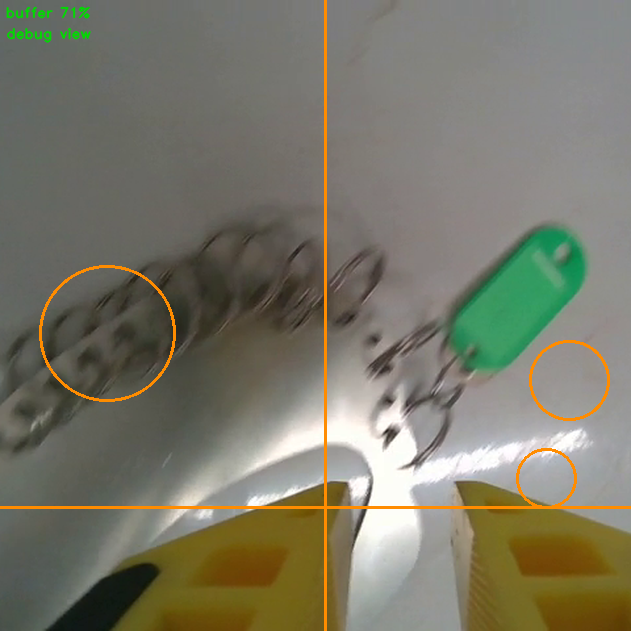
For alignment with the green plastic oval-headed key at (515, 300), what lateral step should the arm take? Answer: right by 32 mm
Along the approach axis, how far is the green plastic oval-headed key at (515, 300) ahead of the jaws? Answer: 62 mm
